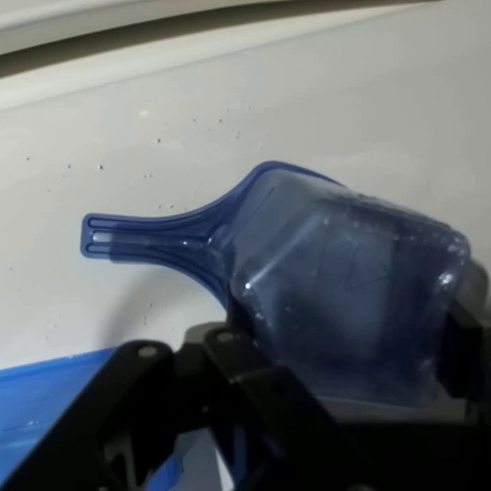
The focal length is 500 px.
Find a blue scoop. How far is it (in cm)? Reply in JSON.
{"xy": [336, 263], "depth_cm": 14.6}
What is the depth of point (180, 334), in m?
0.200
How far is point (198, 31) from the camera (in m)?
0.212
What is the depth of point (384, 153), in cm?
20.5
